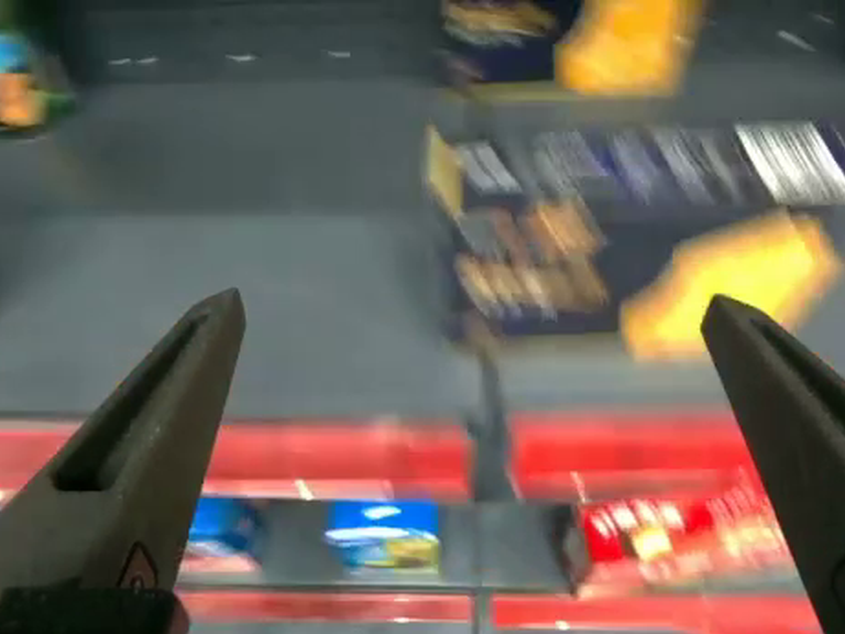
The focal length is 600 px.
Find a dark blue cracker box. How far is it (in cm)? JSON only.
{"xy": [384, 532], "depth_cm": 51.9}
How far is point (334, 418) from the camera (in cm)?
28.1
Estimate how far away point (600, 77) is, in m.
0.406
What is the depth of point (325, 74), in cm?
43.4
